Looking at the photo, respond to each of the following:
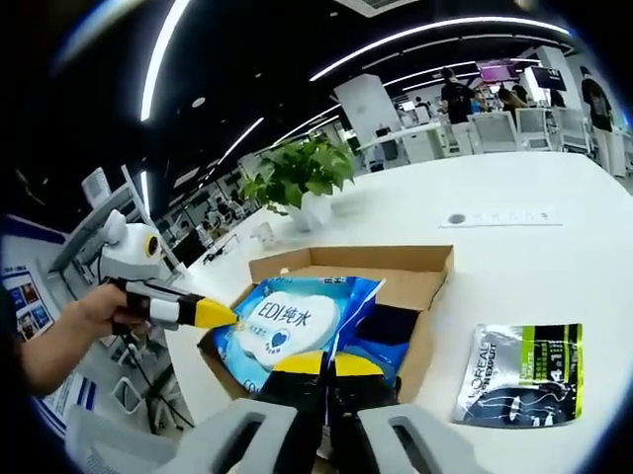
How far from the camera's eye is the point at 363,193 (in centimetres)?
81.9

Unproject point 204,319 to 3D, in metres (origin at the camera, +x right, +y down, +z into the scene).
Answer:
(-0.124, 0.067, 0.180)

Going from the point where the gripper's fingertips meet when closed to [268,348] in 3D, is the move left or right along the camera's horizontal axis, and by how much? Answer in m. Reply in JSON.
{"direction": "left", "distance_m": 0.056}

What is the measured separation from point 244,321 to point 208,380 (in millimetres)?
261

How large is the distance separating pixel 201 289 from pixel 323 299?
2.618ft

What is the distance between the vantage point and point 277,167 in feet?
1.788

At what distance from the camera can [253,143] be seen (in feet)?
17.468

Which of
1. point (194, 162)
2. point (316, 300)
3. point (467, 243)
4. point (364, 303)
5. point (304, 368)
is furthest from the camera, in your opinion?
point (194, 162)

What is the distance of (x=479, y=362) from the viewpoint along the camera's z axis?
0.155m

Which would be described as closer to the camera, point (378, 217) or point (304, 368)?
point (304, 368)

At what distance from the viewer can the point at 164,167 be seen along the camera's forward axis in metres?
3.285

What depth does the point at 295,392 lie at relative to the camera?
0.065 meters

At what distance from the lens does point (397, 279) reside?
0.989ft

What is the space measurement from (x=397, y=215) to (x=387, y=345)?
1.325ft

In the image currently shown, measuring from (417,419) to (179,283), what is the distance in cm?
139.2

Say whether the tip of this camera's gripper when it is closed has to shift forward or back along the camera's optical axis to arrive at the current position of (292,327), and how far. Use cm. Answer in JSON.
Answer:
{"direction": "forward", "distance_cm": 2.4}

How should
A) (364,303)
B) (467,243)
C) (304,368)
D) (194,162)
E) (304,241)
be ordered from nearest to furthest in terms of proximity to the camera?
(304,368) → (364,303) → (467,243) → (304,241) → (194,162)

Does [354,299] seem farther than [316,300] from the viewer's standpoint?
No

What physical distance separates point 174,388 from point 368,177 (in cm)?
230.5

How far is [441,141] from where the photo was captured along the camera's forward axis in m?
2.568

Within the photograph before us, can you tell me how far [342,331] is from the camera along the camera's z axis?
4.53 inches

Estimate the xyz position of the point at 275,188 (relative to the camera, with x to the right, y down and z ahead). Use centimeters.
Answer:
(-15.1, -19.6, 59.1)

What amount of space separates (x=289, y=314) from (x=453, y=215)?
41.3 cm

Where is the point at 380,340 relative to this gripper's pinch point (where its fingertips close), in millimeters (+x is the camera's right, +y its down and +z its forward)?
(44, 33, 68)

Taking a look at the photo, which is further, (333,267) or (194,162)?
(194,162)

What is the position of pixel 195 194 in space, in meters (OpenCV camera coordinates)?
(-3.956, -1.815, 5.267)

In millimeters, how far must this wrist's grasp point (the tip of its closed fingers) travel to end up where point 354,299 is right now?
27
